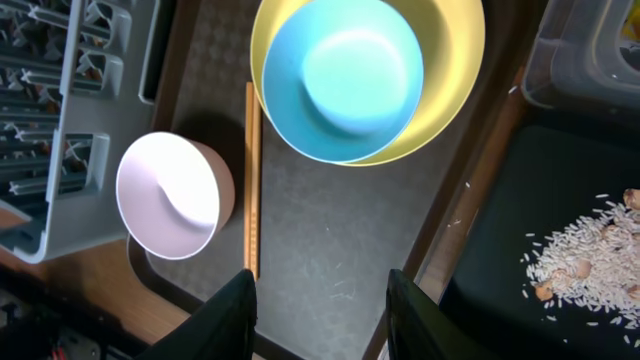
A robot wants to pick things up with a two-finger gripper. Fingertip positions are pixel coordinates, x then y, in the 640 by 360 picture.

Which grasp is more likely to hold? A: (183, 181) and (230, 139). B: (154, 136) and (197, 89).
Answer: A

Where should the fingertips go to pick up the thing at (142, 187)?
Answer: [[183, 115], [192, 202]]

